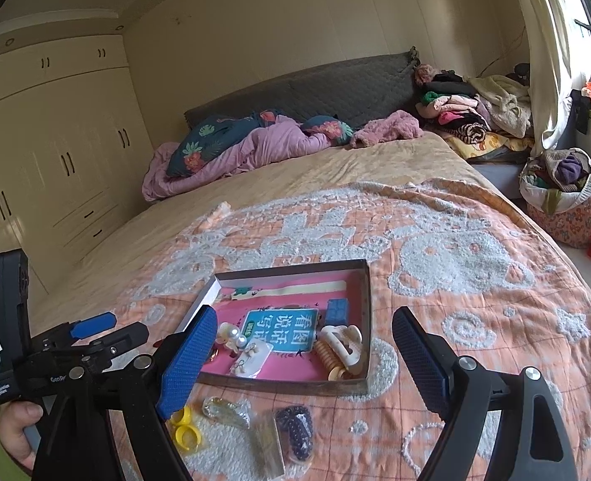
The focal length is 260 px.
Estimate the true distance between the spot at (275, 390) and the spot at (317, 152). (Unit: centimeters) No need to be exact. 142 centimeters
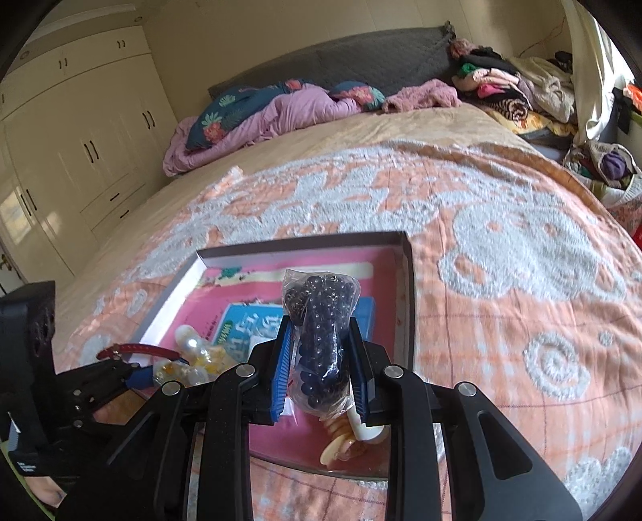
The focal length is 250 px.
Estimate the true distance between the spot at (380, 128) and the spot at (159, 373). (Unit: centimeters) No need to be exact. 94 centimeters
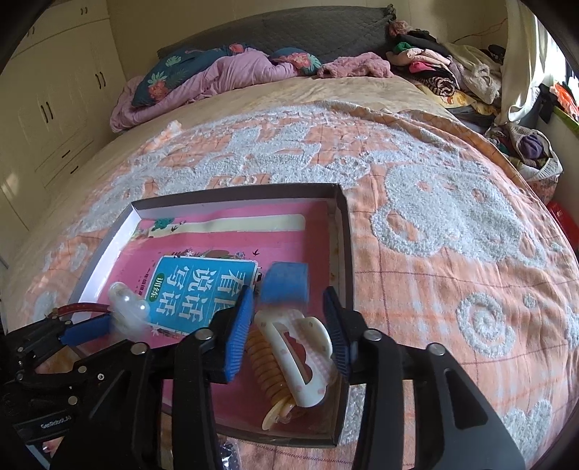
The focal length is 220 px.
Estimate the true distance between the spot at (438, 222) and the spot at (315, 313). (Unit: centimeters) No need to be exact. 17 centimeters
